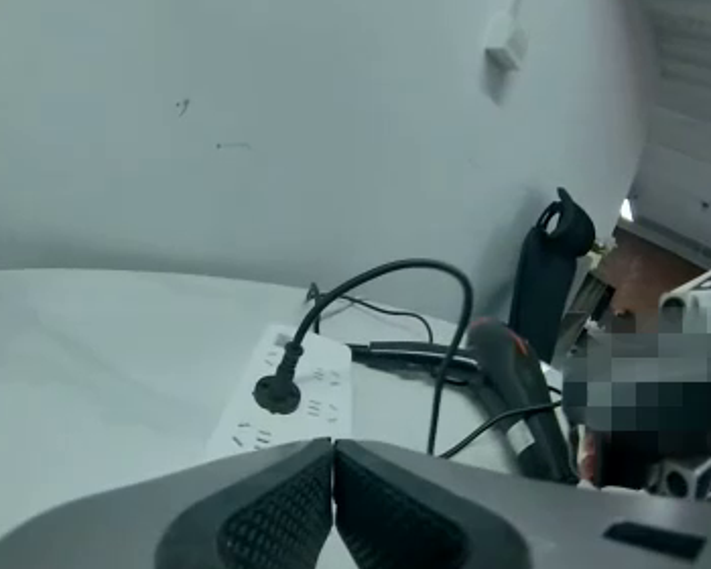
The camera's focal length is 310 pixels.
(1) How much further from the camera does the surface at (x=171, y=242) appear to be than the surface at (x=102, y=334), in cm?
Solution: That's about 14.2 cm.
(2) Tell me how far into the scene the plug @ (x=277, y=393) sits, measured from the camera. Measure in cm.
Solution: Roughly 19.9 cm from the viewpoint.
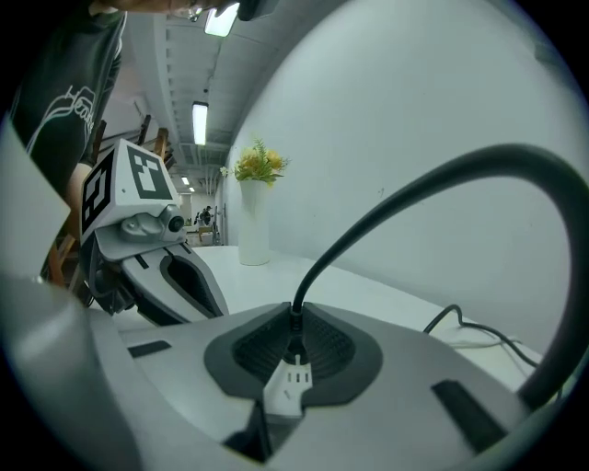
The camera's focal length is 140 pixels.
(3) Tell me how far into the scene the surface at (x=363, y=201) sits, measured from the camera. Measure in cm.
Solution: Roughly 33.8 cm from the viewpoint.
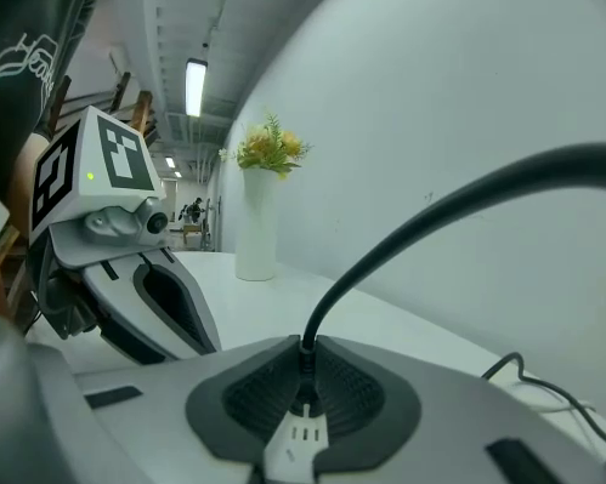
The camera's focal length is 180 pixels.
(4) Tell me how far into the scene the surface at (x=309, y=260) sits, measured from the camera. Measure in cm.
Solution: Roughly 60.9 cm from the viewpoint.
